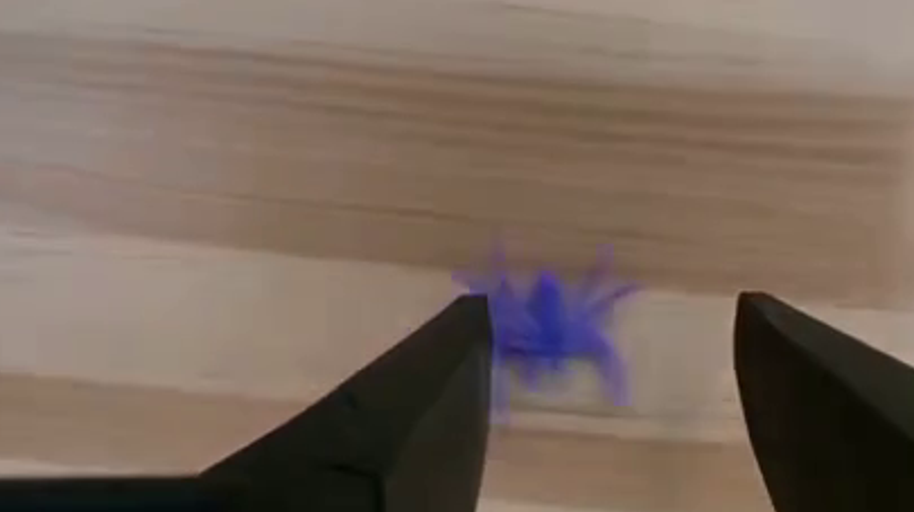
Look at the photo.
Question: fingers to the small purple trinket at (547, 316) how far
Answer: about 2.1 cm

